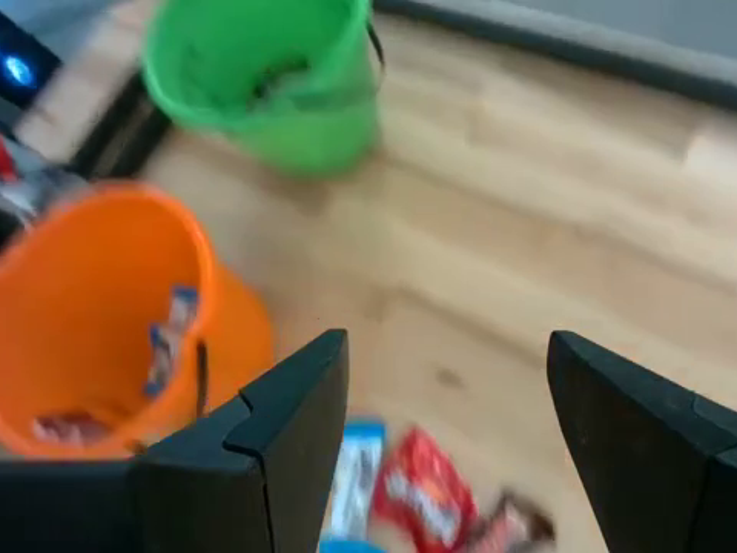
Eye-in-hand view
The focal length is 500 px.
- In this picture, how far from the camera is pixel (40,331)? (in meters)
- 0.348 meters
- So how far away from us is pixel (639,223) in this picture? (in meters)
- 0.352 meters
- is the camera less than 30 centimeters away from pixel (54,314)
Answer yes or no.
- no
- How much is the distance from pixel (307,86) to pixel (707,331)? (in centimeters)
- 30.7 centimeters
